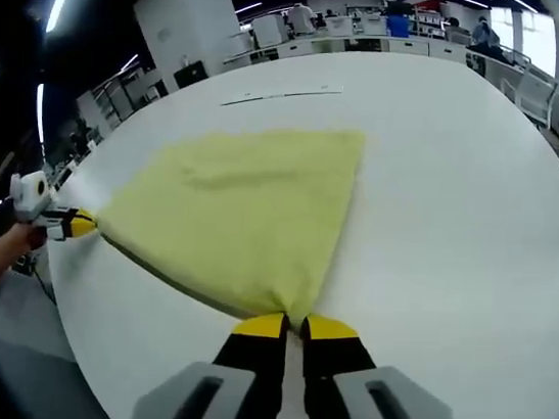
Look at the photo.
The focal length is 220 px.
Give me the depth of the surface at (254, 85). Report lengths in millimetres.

549 mm

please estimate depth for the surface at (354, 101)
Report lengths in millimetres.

311 mm

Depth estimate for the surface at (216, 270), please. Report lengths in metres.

0.148 m

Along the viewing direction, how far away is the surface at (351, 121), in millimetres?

264 mm

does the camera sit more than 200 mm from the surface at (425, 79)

yes

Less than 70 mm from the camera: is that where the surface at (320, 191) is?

no

